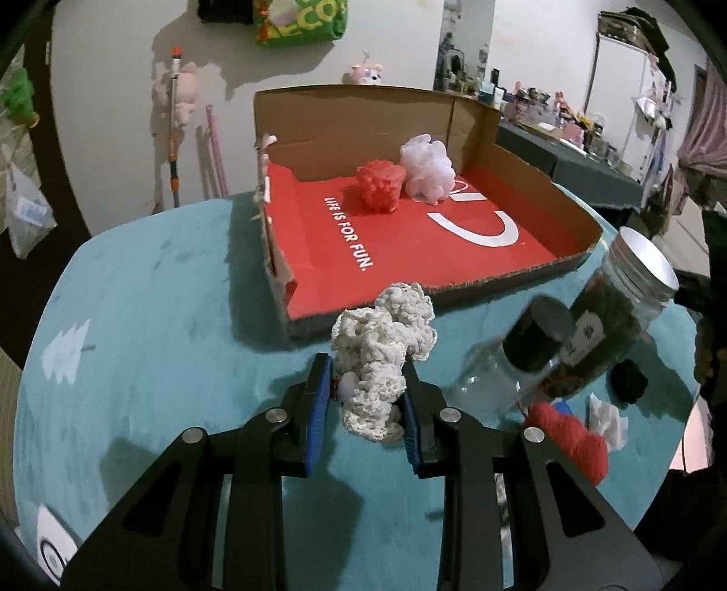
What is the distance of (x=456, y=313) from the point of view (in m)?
0.225

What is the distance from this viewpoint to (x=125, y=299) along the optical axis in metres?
0.205

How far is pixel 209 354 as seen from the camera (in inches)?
7.09

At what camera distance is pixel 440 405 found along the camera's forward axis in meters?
0.084

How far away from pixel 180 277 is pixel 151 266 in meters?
0.052

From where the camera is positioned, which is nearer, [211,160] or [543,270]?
[543,270]

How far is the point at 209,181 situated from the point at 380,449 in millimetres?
1233

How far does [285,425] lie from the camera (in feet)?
0.234

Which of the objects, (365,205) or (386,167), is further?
(365,205)

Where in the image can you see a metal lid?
(648,259)

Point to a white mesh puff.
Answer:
(427,171)

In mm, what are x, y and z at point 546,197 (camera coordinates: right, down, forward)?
(254, -127, 308)

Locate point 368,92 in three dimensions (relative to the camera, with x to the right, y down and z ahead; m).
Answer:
(0.010, -0.258, 0.299)

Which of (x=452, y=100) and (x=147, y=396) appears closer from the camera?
(x=147, y=396)

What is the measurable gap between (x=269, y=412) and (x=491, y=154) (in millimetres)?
468

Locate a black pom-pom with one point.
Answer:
[629, 381]

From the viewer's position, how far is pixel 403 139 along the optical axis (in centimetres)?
36.5

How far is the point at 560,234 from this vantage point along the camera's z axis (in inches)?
11.75

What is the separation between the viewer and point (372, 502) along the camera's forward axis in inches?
4.85

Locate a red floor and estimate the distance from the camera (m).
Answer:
(409,246), 0.275 m

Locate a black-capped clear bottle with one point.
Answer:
[509,364]

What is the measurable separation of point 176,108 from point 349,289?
101.1cm

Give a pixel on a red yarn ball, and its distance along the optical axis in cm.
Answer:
(570, 439), 10.8 cm
